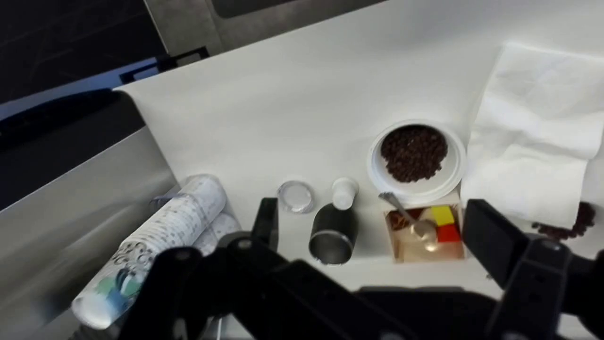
[request] camera to the surface at (216,184) distance pls
(in centimetres) Digits only.
[reply] 70.9
[request] Any wooden box in view? Write 1 for yes and 0 for no.
[reply] 1
[request] How far apart are the surface at (416,277) and the surface at (206,114) in real space, point to point? (in centimetres) Digits only.
[reply] 51.8
[request] in the picture how much farther away the surface at (267,27) is than the red block @ (448,233)
(in centimetres) Digits only.
[reply] 67.0
[request] Estimate the camera's range to the metal spoon. (in centimetres) Digits only.
[reply] 59.2
[request] Distance of the yellow block from the lens? (in centimetres) Digits only.
[reply] 57.8
